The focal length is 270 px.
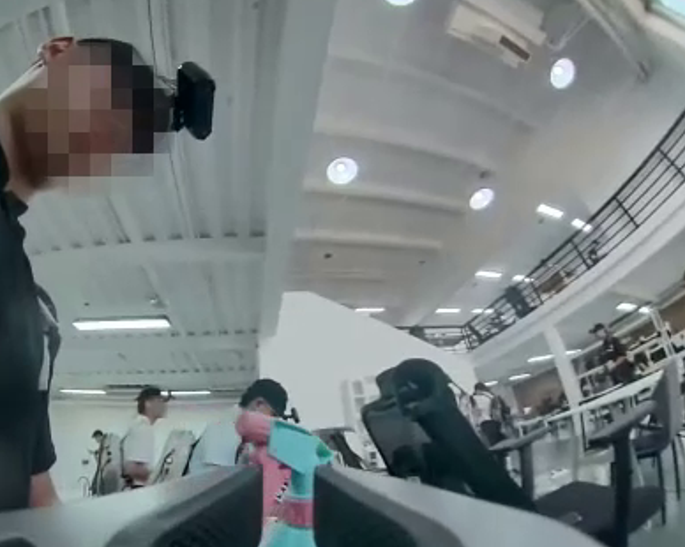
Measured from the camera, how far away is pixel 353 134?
5.053m

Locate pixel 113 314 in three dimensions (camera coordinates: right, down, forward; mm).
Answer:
(-2724, 377, 2464)

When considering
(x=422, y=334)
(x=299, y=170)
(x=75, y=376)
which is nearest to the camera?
(x=299, y=170)

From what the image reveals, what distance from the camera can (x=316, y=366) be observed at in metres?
3.690

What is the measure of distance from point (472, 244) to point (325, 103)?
16.518 feet

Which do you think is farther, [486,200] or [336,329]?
[486,200]

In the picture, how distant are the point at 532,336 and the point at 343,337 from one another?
4.350 metres

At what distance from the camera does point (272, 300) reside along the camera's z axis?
8.939ft

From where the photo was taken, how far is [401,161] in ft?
18.753

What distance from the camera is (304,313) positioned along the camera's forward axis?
167.36 inches

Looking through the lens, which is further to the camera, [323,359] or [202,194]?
[323,359]

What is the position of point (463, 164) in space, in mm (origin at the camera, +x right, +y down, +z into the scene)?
(2723, -2473, 5975)

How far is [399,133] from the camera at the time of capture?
5.189m

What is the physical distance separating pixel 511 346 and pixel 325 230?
5177 mm

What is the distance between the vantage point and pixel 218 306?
3005mm

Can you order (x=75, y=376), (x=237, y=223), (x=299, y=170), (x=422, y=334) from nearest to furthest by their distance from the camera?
(x=299, y=170) < (x=237, y=223) < (x=75, y=376) < (x=422, y=334)

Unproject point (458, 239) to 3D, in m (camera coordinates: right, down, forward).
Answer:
(3.176, -1.004, 7.465)

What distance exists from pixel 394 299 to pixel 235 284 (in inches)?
242.39

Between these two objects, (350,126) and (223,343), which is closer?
(223,343)

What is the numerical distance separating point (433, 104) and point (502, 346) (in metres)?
5.337

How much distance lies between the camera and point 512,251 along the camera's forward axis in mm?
7098

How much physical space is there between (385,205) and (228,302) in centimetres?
456.3

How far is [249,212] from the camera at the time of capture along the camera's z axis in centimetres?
208.3
